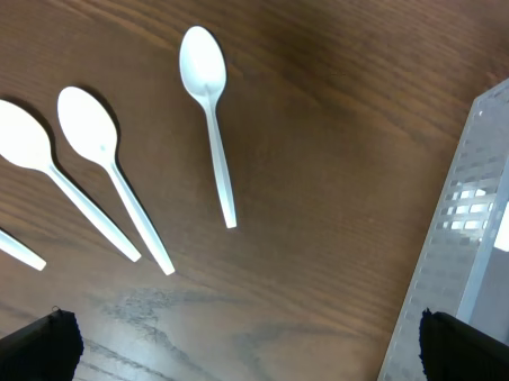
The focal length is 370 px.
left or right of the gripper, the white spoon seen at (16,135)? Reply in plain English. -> The lateral correction needed for the white spoon seen at (16,135) is to the left.
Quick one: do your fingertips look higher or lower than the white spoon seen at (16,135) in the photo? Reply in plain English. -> In the photo, the fingertips appear lower than the white spoon seen at (16,135).
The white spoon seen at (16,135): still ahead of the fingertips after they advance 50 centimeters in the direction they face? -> no
